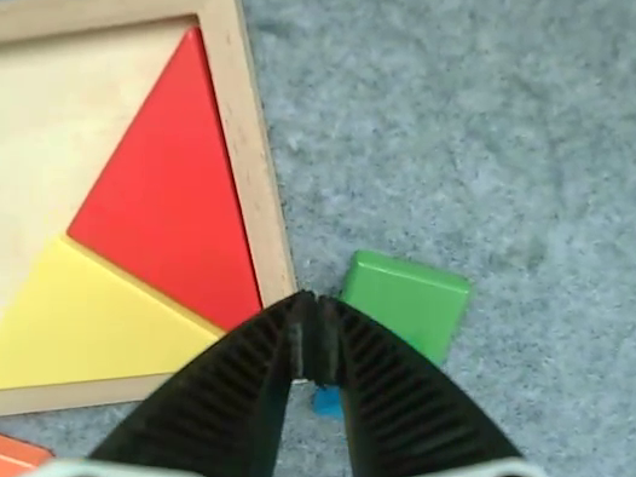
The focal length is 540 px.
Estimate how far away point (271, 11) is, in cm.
13.9
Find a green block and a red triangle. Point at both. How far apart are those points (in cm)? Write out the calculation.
Green block: at (417, 300), depth ≈ 15.8 cm
Red triangle: at (160, 213), depth ≈ 15.0 cm
Offset in the image plane ≈ 7.6 cm
Depth offset = 15.8 − 15.0 = 0.8 cm
Distance = √(offset in the image plane² + depth offset²) = √(7.6² + 0.8²) = 7.6 cm
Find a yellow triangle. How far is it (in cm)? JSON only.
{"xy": [81, 322], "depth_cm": 16.3}
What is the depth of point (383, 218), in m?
0.159
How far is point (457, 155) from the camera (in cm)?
15.1
